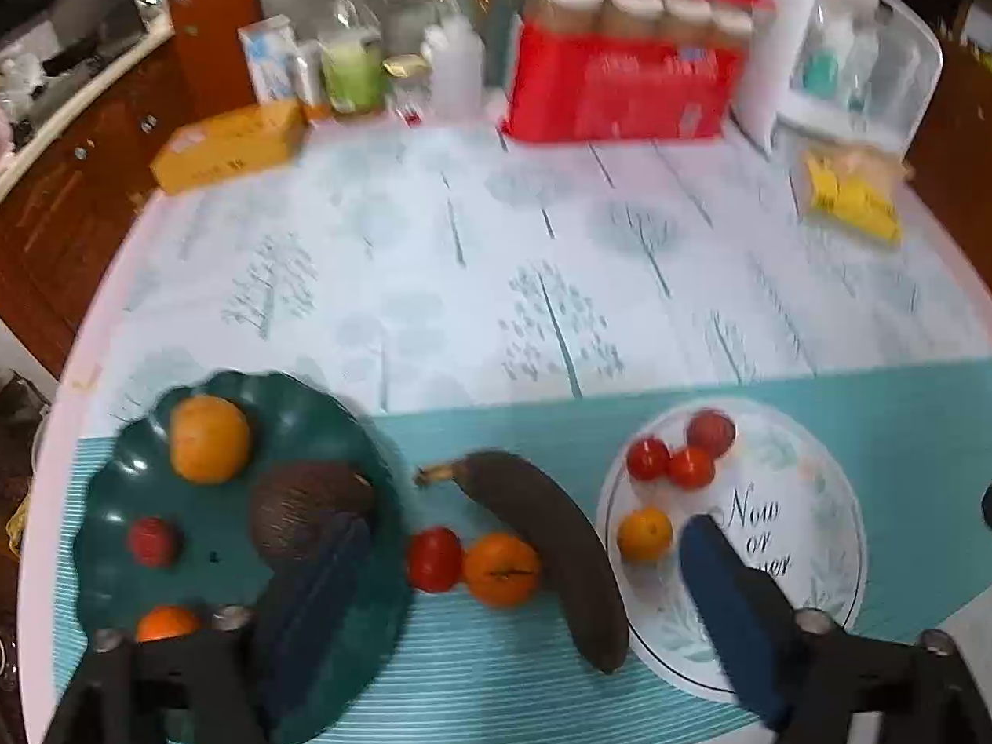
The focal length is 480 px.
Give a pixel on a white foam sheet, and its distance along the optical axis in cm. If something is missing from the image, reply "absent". absent
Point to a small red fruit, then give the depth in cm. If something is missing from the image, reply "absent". (152, 541), 21.5 cm
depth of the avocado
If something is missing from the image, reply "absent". Somewhere near 21.1 cm.
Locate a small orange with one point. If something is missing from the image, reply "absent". (645, 533)
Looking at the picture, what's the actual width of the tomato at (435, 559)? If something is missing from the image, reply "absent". Probably around 2.9 cm.
